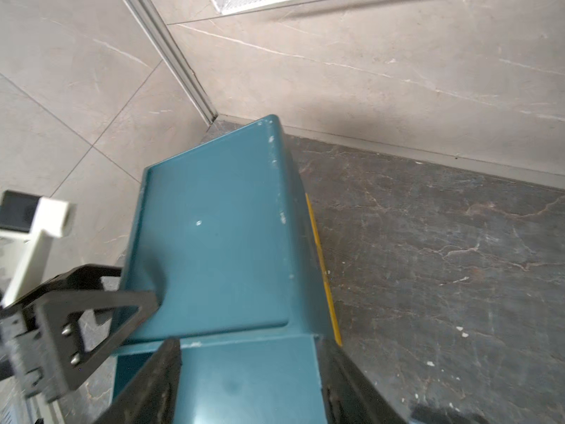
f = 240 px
Question: Range to point [13, 174]?
A) 39.4 centimeters
B) 55.5 centimeters
Answer: A) 39.4 centimeters

Question: Distance of point [386, 313] from the lens?
A) 13.5 centimeters
B) 34.7 centimeters
C) 21.6 centimeters
Answer: B) 34.7 centimeters

Question: What is the distance between the camera and point [480, 411]?
A) 57.0 centimeters
B) 28.6 centimeters
Answer: B) 28.6 centimeters

